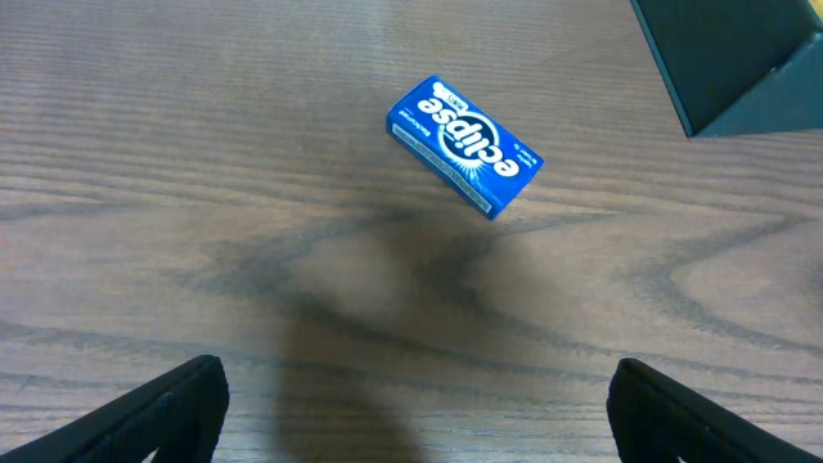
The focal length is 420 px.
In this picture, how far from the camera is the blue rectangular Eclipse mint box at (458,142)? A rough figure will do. 21 cm
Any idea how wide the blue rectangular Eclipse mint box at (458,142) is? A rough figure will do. 4 cm
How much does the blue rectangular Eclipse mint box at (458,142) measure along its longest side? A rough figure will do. 8 cm
